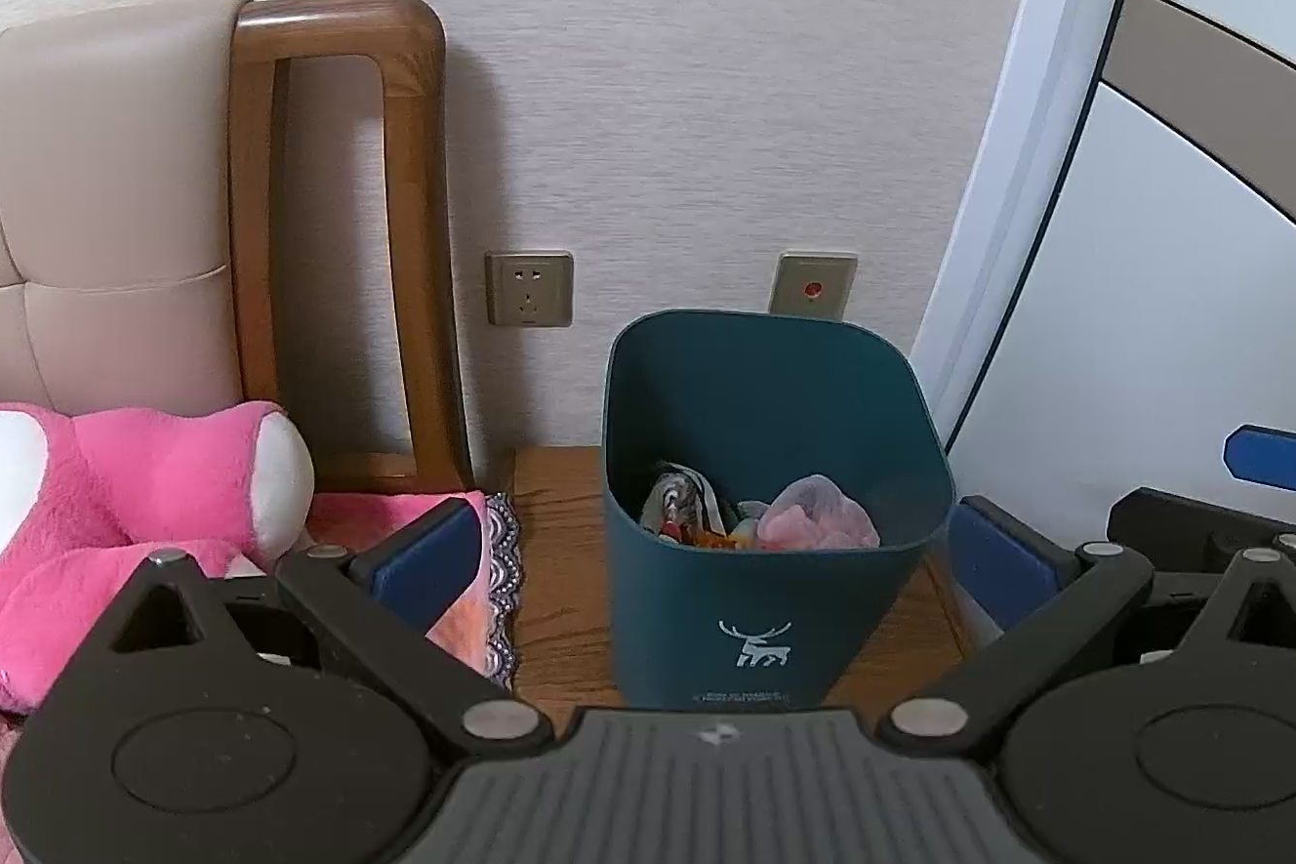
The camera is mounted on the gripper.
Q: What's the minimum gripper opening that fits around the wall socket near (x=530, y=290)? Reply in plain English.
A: My estimate is 81 mm.
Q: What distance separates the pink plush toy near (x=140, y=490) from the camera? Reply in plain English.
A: Its depth is about 411 mm.
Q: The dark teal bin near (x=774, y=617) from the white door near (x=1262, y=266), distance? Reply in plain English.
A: 392 mm
